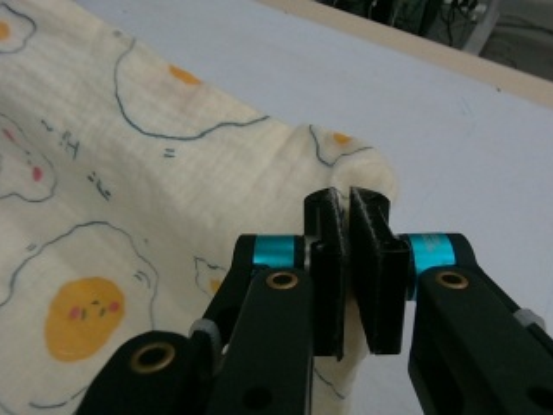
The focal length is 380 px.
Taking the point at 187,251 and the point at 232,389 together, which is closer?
the point at 232,389

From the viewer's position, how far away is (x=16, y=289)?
0.584 feet

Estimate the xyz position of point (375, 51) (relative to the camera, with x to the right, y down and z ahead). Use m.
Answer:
(0.081, -0.128, 0.301)

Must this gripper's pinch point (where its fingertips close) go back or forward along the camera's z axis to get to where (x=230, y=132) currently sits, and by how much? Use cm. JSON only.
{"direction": "forward", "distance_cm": 3.7}

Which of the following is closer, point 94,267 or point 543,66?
point 94,267

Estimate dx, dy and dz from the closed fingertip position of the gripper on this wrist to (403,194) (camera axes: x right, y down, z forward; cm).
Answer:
(5.4, -1.6, 9.4)

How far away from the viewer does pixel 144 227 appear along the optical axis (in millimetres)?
169

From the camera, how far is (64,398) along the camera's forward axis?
0.487ft

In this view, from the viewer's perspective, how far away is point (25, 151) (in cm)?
21.0

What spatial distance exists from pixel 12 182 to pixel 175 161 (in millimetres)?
126

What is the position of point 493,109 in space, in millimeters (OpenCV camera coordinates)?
(151, -68, 249)

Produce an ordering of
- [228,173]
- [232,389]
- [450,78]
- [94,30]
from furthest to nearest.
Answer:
[450,78] > [94,30] > [228,173] > [232,389]

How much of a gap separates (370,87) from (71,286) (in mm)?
224

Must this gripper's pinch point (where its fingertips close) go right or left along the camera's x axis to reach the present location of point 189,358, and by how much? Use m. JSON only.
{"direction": "left", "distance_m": 0.030}

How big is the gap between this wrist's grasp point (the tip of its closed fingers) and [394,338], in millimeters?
38

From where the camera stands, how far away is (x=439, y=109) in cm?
25.1

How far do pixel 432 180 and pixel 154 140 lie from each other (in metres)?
0.151

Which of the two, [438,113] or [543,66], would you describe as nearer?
[438,113]

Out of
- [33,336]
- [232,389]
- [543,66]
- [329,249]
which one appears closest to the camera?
[232,389]

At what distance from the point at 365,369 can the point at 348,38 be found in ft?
0.875

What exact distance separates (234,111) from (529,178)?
0.176m

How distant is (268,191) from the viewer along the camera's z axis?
0.126m

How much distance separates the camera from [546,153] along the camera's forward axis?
223 mm

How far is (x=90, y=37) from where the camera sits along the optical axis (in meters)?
0.190

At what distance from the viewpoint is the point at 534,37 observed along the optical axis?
5.089ft

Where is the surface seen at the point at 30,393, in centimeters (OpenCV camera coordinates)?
(-9.4, 7.2, 15.0)

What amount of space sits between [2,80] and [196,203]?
5.45 inches
